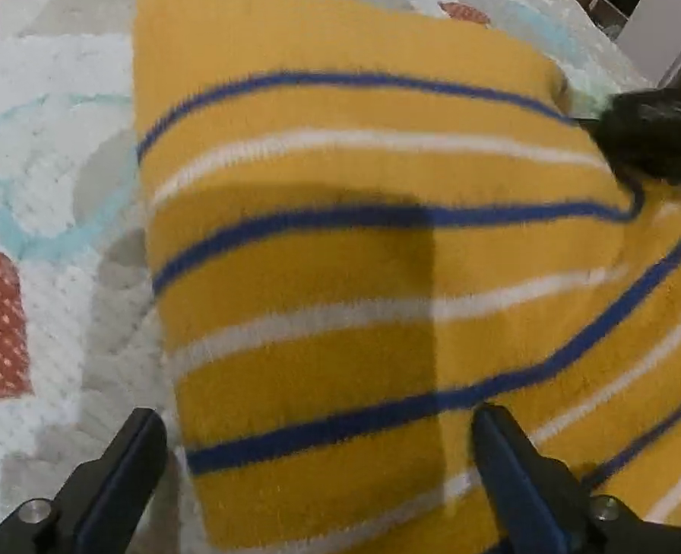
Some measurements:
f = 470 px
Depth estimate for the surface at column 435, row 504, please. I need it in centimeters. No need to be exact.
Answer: Approximately 10 centimeters.
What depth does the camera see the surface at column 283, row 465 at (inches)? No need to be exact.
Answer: Approximately 3 inches.
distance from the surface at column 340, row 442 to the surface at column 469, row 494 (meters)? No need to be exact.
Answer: Approximately 0.04 meters.
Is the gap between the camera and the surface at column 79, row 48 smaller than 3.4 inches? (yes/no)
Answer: No.
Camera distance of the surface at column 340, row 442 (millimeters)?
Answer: Approximately 92 millimeters.
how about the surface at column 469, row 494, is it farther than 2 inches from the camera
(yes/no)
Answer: Yes.
